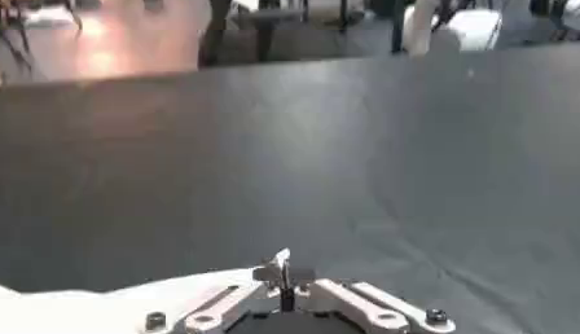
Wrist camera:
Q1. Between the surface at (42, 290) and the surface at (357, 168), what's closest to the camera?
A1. the surface at (42, 290)

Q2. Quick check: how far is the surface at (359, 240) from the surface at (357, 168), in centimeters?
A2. 7.6 centimetres

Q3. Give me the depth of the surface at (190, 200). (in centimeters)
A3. 29.1 centimetres

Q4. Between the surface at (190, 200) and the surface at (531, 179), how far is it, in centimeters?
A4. 23.6 centimetres

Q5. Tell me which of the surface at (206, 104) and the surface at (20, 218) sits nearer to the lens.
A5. the surface at (20, 218)

